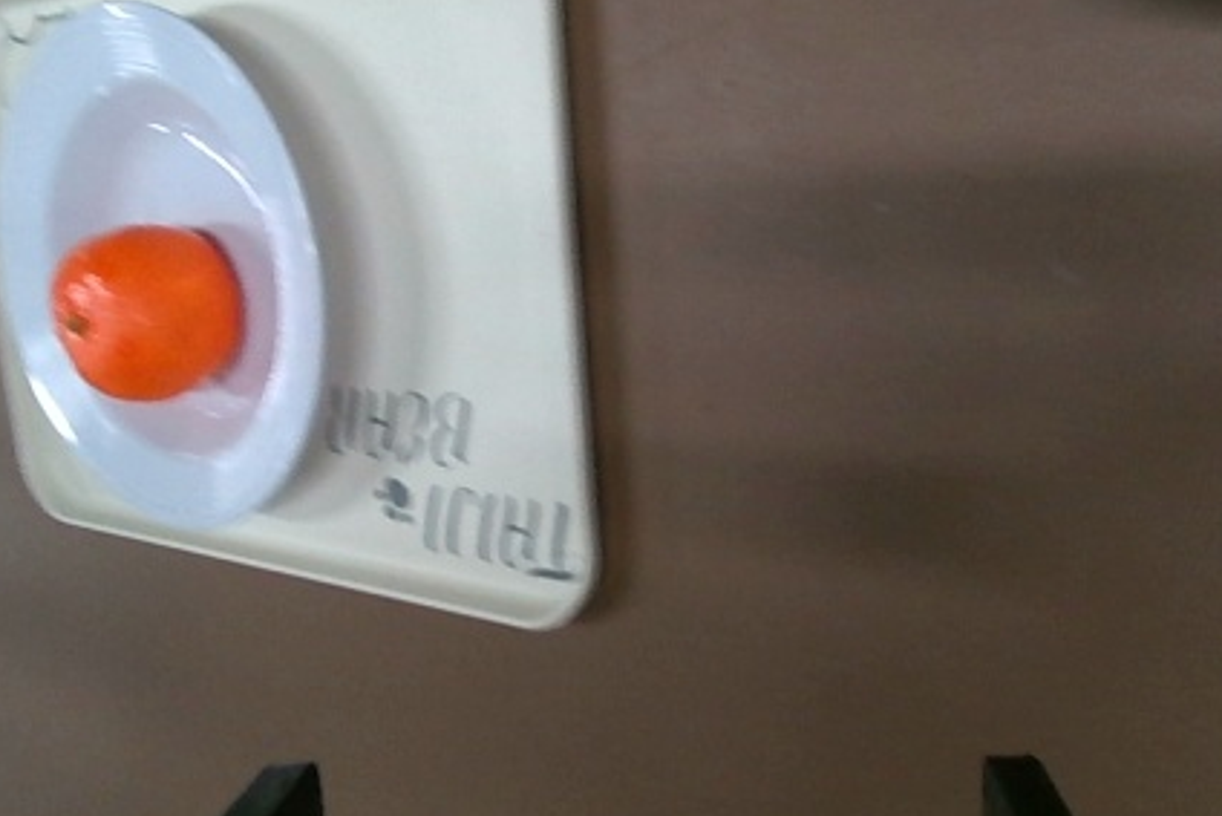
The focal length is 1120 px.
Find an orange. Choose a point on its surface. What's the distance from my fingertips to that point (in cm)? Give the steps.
Where the fingertips would meet: pixel (656, 774), depth: about 16.4 cm
Orange: pixel (148, 312), depth: about 44.8 cm
Forward = object depth - fingertip depth = 44.8 - 16.4 = 28.4 cm
Right of the fingertips: about -22.4 cm
Down from the fingertips: about -8.2 cm
Straight-line distance = sqrt(forward^2 + right^2 + down^2) = sqrt(28.4^2 + (-22.4)^2 + (-8.2)^2) = 37.1 cm
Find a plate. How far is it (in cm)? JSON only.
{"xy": [249, 191], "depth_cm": 47.0}
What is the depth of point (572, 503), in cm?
41.1
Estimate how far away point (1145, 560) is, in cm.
31.0
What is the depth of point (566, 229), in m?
0.386
